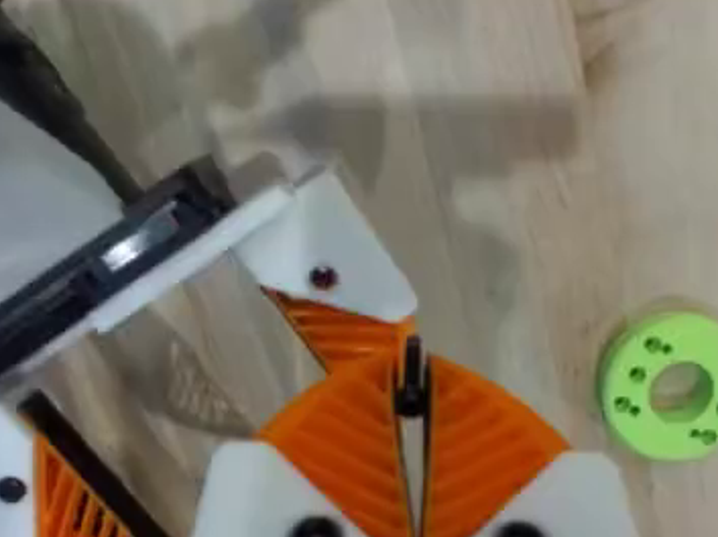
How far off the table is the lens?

It's 41.6 cm up.

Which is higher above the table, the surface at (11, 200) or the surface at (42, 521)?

The surface at (11, 200) is higher.

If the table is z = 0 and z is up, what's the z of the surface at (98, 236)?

It's 19.5 cm up.

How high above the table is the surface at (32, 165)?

It's 22.6 cm up.

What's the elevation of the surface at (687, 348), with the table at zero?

Its height is 2.0 cm.

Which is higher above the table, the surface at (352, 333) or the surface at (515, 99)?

The surface at (352, 333) is higher.

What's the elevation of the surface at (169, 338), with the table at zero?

It's 0.0 cm up.

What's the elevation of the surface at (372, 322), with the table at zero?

It's 17.3 cm up.

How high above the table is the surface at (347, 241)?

Its height is 17.8 cm.

